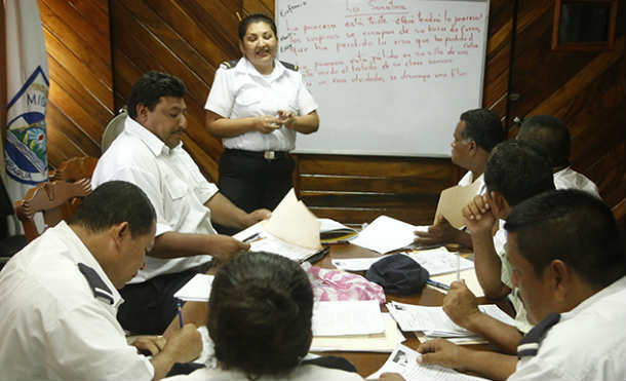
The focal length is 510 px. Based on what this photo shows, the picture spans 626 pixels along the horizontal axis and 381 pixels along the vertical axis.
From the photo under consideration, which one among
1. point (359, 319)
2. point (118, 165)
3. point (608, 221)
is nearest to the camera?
point (608, 221)

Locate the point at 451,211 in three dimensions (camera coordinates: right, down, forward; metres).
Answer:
(0.52, 0.08, 1.94)

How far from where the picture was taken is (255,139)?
293 cm

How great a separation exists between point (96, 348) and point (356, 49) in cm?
305

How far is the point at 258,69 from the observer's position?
9.63 feet

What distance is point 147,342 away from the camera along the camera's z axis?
135 cm

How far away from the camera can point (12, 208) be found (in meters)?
2.94

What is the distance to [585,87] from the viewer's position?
379 centimetres

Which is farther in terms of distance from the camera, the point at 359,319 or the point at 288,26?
the point at 288,26

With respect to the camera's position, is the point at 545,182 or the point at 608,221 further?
the point at 545,182

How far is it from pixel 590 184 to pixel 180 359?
2183 millimetres

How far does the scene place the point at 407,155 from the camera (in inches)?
151

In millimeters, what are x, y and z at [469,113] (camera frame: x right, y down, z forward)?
(731, -360, 2395)

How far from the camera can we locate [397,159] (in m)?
3.87

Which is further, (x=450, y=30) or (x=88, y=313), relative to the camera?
(x=450, y=30)

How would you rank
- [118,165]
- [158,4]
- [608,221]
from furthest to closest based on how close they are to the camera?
[158,4]
[118,165]
[608,221]

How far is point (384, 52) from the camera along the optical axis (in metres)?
3.70

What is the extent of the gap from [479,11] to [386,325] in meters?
2.94

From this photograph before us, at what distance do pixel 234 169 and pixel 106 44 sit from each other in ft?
4.93

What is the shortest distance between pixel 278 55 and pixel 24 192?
188cm

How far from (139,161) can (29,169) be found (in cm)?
155

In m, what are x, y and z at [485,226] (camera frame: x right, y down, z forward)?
(0.56, 0.12, 1.66)

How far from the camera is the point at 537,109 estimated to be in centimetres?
380
